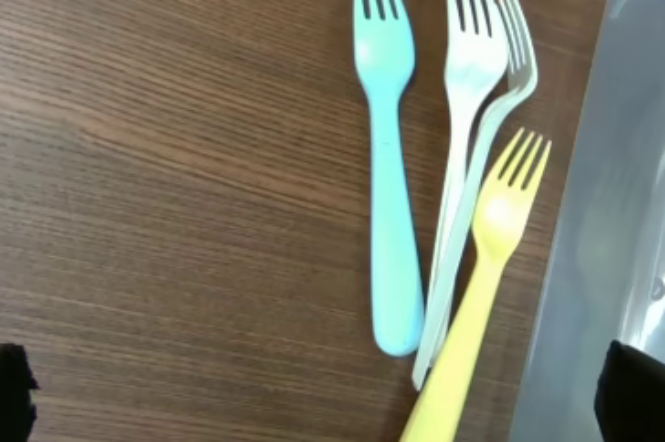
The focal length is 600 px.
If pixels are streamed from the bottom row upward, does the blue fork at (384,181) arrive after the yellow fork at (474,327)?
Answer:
yes
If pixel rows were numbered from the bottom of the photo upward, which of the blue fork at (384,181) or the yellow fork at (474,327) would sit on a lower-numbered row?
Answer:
the yellow fork
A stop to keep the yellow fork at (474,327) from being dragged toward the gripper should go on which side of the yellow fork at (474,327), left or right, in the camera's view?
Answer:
left
